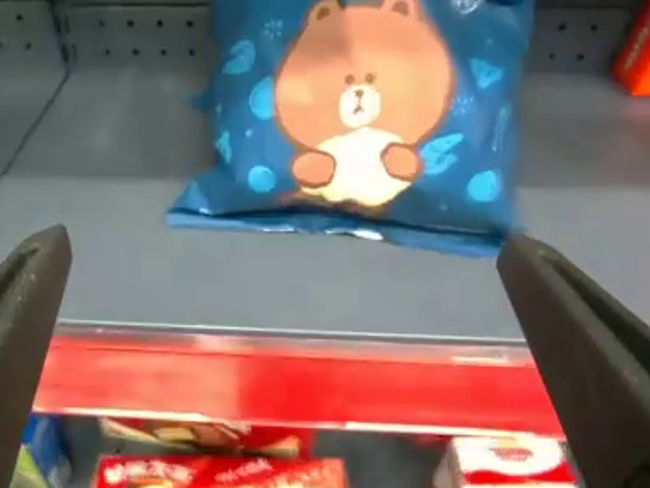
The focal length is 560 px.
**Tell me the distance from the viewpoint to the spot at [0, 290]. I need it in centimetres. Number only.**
9.1

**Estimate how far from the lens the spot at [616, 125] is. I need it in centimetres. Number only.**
43.5

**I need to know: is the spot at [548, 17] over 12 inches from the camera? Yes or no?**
Yes

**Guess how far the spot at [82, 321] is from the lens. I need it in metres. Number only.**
0.266

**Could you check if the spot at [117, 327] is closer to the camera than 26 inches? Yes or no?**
Yes

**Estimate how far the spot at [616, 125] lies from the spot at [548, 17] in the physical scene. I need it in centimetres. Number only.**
10.5

